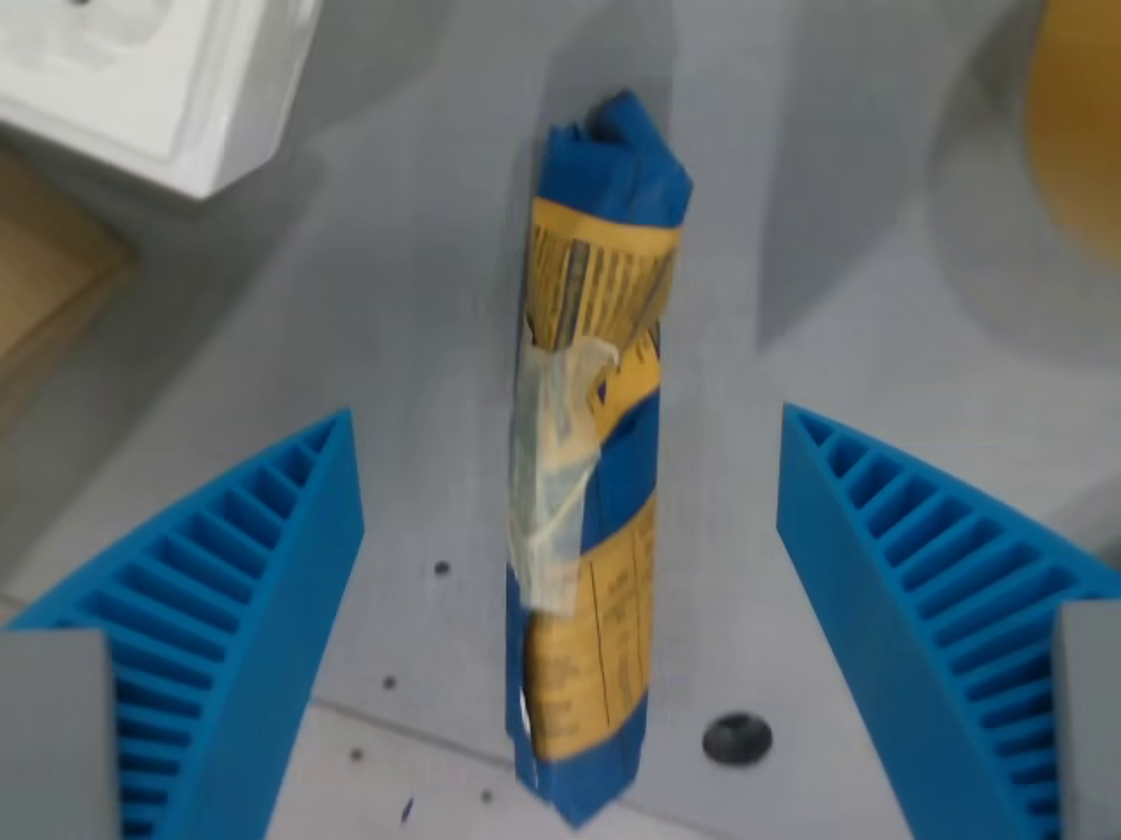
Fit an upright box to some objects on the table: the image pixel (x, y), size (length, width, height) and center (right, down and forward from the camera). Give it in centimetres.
1. blue and yellow wrapper: [612, 200]; [14.8, 3.1, 3.7]; [0.6, 1.2, 22.0] cm

